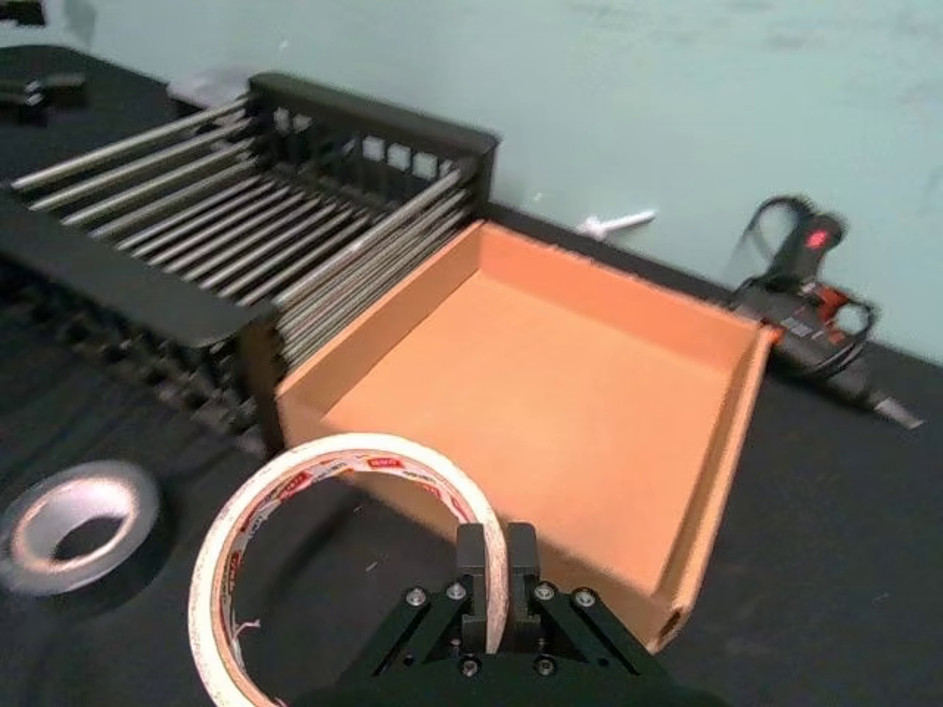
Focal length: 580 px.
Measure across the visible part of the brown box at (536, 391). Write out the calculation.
Actual size ≈ 20.3 cm
Edge pixels: (379, 301), (724, 498)
Apparent size = √((724 - 379)² + (498 - 301)²) = 397 px
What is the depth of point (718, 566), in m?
0.268
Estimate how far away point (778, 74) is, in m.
0.360
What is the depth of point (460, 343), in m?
0.367
